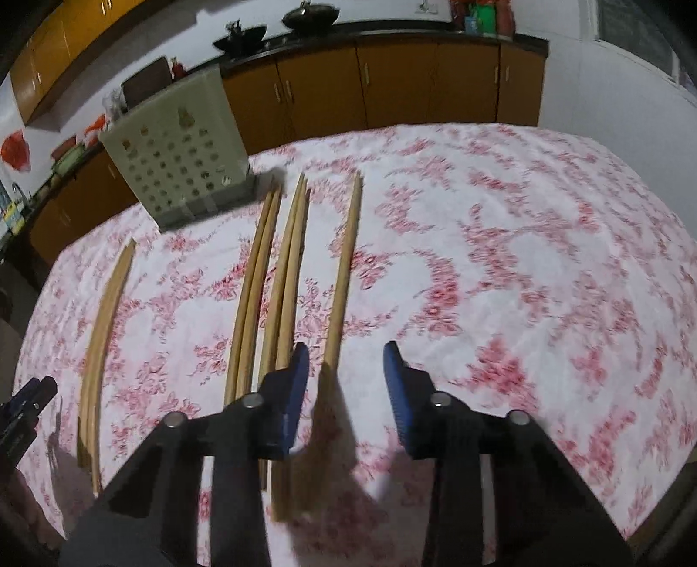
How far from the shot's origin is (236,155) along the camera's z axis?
21.9 centimetres

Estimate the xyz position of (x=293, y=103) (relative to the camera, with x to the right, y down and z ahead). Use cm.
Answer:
(-26.2, -89.4, 108.9)

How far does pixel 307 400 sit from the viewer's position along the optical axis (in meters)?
0.134

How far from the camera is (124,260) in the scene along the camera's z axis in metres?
0.242

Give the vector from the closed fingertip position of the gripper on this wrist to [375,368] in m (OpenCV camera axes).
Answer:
(0.014, 0.009, 0.011)

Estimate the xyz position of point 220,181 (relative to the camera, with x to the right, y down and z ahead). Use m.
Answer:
(-0.126, -0.103, 0.232)

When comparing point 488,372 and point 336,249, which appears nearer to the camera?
point 488,372

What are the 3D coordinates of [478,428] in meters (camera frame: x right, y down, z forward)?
(0.038, 0.041, 0.062)

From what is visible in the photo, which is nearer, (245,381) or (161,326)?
(245,381)

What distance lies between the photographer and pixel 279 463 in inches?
4.46

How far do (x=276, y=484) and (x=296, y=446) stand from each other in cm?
2.5

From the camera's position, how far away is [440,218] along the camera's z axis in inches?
8.03

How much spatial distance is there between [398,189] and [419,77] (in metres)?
1.284

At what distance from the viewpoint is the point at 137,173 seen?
192mm

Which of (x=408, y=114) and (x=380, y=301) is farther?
(x=408, y=114)

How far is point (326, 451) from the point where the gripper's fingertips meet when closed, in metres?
0.051

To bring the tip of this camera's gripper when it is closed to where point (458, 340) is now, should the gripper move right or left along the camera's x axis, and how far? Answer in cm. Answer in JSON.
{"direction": "right", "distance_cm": 6.3}

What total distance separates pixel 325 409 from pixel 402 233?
13.6 cm

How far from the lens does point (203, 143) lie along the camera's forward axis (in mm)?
194

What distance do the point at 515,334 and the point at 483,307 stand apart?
0.027 metres

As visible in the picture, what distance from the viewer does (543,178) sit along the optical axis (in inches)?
8.97

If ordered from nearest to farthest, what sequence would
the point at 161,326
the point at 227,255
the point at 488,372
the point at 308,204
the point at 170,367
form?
the point at 488,372 < the point at 170,367 < the point at 161,326 < the point at 227,255 < the point at 308,204

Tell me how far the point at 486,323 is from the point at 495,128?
346 mm

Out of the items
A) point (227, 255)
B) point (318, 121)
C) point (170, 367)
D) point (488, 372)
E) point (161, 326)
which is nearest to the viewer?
point (488, 372)

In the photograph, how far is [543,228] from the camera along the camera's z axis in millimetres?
181

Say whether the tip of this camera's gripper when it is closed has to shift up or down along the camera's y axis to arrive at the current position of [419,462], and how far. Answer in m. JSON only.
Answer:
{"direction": "down", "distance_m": 0.050}

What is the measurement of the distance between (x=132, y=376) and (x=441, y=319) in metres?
0.233
